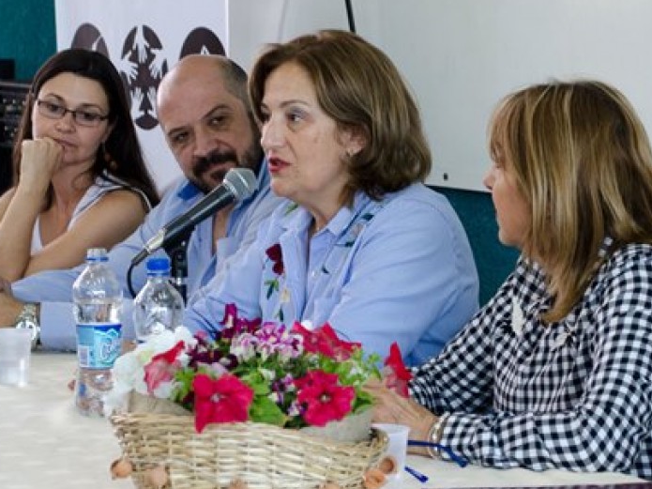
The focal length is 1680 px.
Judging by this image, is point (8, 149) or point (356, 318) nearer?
point (356, 318)

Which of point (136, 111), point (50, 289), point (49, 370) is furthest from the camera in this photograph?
point (136, 111)

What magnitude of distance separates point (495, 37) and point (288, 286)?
1221 mm

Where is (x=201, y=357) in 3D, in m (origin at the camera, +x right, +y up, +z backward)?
(-0.13, -0.12, -1.80)

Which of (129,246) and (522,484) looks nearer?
(522,484)

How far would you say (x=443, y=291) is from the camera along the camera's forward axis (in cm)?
278

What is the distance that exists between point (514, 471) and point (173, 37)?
2.80 m

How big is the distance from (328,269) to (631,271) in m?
0.78

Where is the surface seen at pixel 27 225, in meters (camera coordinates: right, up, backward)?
(-0.66, 0.04, -3.73)

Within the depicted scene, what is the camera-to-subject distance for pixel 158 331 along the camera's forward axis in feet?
6.42

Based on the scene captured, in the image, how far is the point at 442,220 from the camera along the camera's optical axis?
9.21 ft

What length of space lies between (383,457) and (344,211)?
1022 millimetres

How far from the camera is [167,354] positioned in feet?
5.95

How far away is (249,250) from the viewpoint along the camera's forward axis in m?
3.12

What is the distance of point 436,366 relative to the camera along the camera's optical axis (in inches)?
103

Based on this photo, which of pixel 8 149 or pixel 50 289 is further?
pixel 8 149

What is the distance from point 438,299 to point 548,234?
1.62ft

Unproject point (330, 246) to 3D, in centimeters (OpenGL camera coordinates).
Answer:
(1, 0, -288)

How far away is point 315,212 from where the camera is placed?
9.53ft

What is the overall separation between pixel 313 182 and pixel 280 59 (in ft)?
0.81

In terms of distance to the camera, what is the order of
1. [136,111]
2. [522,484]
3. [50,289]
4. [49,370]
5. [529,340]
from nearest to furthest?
[522,484] < [529,340] < [49,370] < [50,289] < [136,111]

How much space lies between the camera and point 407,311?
8.96 feet

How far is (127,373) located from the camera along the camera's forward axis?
72.8 inches
